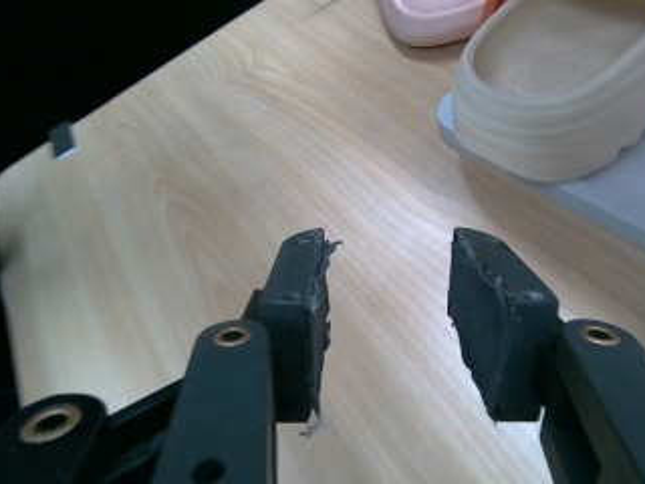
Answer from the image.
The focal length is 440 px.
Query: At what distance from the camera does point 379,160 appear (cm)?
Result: 26.7 centimetres
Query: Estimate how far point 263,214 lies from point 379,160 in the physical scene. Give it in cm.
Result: 8.0 centimetres
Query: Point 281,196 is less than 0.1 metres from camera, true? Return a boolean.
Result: false
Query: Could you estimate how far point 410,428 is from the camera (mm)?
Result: 180 millimetres
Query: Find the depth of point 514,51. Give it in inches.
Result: 8.4 inches
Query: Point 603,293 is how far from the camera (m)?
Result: 0.182 metres
